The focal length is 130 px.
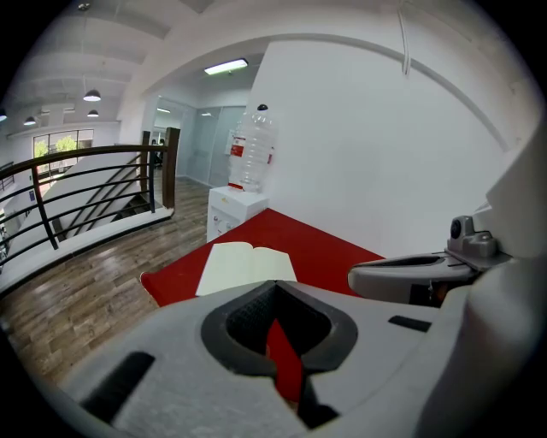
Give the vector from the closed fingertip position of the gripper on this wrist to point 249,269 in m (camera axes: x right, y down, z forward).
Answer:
(-0.081, 0.106, 0.273)

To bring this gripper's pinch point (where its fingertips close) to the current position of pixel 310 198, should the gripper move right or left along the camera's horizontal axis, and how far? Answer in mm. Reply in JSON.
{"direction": "right", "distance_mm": 232}

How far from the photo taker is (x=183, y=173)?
150.13 inches

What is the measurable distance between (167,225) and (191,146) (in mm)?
3426

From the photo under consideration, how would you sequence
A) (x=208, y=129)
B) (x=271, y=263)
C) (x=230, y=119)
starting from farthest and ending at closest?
(x=208, y=129), (x=230, y=119), (x=271, y=263)

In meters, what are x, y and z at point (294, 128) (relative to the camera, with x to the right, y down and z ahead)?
(0.133, -0.564, 0.719)

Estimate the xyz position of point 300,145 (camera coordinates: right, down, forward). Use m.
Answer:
(0.169, -0.455, 0.737)

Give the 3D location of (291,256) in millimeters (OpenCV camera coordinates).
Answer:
(75, 157, 512)

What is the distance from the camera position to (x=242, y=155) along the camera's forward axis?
25.10 inches

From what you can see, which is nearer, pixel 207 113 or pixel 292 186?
pixel 292 186

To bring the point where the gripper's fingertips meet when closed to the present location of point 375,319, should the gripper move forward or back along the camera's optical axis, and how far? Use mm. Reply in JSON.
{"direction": "back", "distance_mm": 71}

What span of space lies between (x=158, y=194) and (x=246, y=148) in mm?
2621

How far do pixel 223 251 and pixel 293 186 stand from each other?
601 mm

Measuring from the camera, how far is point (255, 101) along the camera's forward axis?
0.74 meters

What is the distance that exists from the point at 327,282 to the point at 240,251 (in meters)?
0.34

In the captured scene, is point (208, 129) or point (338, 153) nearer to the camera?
point (338, 153)

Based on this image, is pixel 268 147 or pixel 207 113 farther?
pixel 207 113

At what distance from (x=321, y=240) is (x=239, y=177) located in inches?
23.39

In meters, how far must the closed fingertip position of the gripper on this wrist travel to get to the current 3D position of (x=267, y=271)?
0.31

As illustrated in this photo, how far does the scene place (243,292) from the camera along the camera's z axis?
0.272 feet

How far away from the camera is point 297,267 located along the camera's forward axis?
1.514 feet

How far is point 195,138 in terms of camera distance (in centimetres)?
341.8

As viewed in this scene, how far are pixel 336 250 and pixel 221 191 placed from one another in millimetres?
736

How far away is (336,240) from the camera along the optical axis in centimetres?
75.7

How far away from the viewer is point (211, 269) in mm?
338

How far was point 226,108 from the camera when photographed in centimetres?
282.8

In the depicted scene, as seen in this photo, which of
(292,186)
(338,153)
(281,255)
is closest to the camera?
(281,255)
